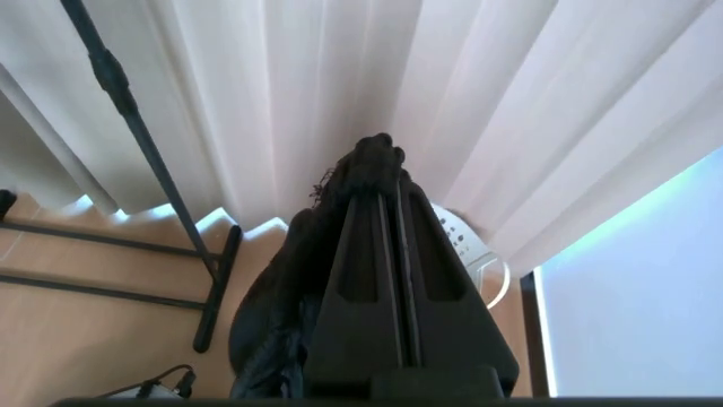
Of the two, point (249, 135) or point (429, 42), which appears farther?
point (249, 135)

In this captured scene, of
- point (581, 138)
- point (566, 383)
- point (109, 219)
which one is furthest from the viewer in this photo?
point (109, 219)

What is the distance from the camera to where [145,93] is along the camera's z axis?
31.22 inches

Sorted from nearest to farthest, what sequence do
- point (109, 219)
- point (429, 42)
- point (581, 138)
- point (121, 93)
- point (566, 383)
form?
1. point (121, 93)
2. point (429, 42)
3. point (581, 138)
4. point (566, 383)
5. point (109, 219)

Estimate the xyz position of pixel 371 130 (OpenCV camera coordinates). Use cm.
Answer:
(2.4, -15.9, 81.1)

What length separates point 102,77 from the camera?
0.47m

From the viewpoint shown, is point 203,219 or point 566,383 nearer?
point 566,383

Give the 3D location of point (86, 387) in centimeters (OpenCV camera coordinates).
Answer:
(-73.3, 49.3, 97.0)

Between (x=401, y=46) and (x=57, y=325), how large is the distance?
119.6 cm

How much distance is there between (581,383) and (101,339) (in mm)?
1327

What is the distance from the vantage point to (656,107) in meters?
0.65

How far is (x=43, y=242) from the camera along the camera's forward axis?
1156 mm

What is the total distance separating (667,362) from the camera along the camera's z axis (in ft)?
2.42

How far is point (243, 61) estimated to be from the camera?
723 millimetres

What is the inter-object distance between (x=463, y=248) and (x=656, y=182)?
466 millimetres

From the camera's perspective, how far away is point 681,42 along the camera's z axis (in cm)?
54.0

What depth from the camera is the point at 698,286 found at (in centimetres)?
70.0

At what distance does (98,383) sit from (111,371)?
0.04 meters

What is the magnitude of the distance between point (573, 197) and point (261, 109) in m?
0.78

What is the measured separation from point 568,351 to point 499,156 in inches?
24.72

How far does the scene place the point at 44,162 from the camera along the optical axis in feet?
3.46

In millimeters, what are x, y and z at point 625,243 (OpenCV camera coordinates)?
(646, 99, 889)

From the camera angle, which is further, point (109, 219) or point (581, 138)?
point (109, 219)
